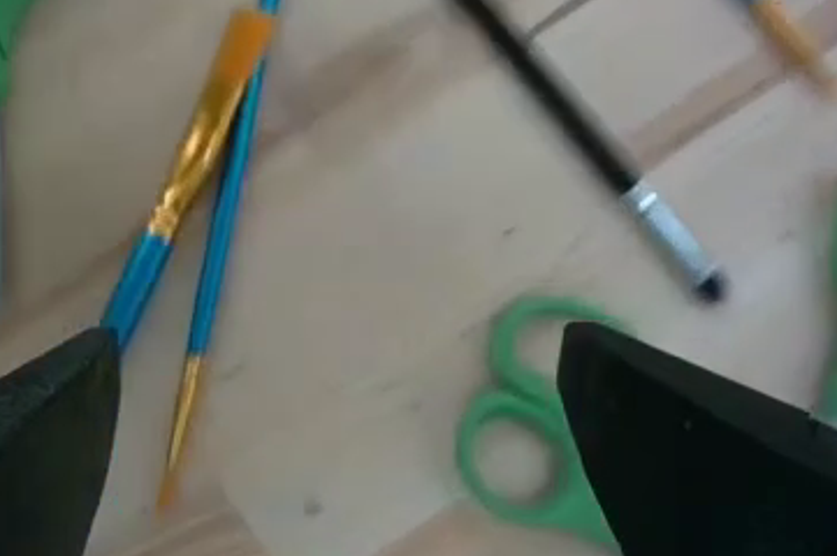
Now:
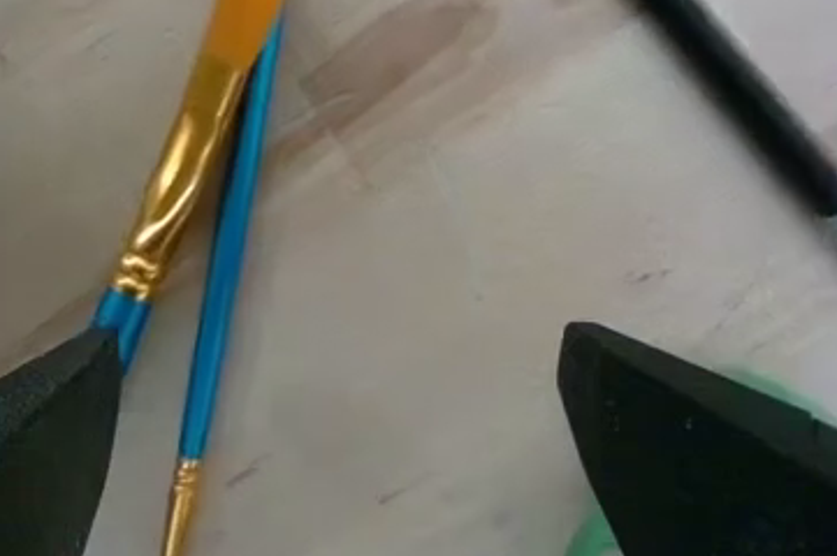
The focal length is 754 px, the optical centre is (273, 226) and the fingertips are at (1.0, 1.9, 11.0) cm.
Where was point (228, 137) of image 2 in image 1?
[228, 131]
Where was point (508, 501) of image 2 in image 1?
[421, 393]
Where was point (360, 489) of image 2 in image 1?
[318, 382]
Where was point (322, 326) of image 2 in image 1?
[291, 264]
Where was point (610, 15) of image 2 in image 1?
[482, 57]
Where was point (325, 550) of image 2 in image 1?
[291, 430]
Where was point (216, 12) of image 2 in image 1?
[222, 48]
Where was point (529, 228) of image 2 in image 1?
[433, 198]
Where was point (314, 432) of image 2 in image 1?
[284, 340]
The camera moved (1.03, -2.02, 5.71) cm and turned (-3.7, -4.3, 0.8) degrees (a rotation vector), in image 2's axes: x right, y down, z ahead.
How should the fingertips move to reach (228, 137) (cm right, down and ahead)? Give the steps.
Match in image 1: (228, 131)
Lens distortion: small
Corrected for the turn = (228, 131) rotated by (3.7, 4.3, -0.8) degrees = (283, 81)
Parallax in y = 81 - 137 = -56 px
Pixels from centre = 81 - 226 = -145 px
Depth = (focal length * move down - pixels from centre * move ahead) / parallax = (754 * (-2.02) - (-145) * 5.71) / (-56) = (-1523.08 - (-827.95)) / (-56) = -695.13 / (-56) = 12.4 cm
Right of the camera = (x - centre x) * depth / focal length = (228 - 273) * 12.4 / 754 = -0.7 cm
Down from the camera = (y - centre y) * depth / focal length = (137 - 226) * 12.4 / 754 = -1.5 cm
Offset = (right, down, depth) - fingertips = (-0.7, -1.5, 12.4) - (1.0, 1.9, 11.0) = (-1.7, -3.4, 1.4) cm
Between the fingers? no
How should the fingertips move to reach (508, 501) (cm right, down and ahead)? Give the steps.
Match in image 1: (421, 393)
Lens distortion: small
Corrected for the turn = (421, 393) rotated by (3.7, 4.3, -0.8) degrees = (481, 343)
Parallax in y = 343 - 501 = -158 px
Pixels from centre = 343 - 226 = 117 px
Depth = (focal length * move down - pixels from centre * move ahead) / parallax = (754 * (-2.02) - 117 * 5.71) / (-158) = (-1523.08 - 668.07) / (-158) = -2191.15 / (-158) = 13.9 cm
Right of the camera = (x - centre x) * depth / focal length = (508 - 273) * 13.9 / 754 = 4.3 cm
Down from the camera = (y - centre y) * depth / focal length = (501 - 226) * 13.9 / 754 = 5.1 cm
Offset = (right, down, depth) - fingertips = (4.3, 5.1, 13.9) - (1.0, 1.9, 11.0) = (3.3, 3.2, 2.9) cm
Between the fingers? no
